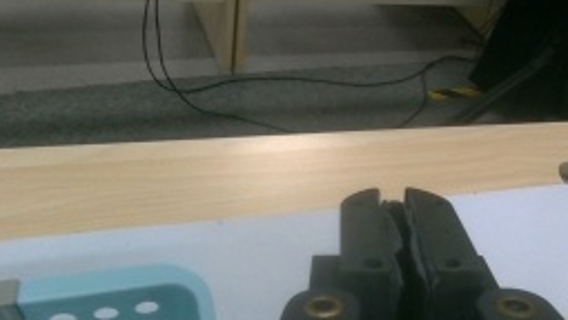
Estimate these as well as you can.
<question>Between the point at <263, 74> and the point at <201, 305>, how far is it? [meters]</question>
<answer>Approximately 1.474 m.</answer>
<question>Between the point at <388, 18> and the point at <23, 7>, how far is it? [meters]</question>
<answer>Approximately 1.308 m.</answer>
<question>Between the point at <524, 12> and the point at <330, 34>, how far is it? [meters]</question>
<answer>Approximately 0.722 m.</answer>
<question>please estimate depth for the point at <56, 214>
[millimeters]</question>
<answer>Roughly 337 mm from the viewpoint.</answer>
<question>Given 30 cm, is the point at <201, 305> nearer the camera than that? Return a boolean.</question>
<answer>true</answer>
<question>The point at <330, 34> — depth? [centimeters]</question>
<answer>Looks like 185.8 cm.</answer>
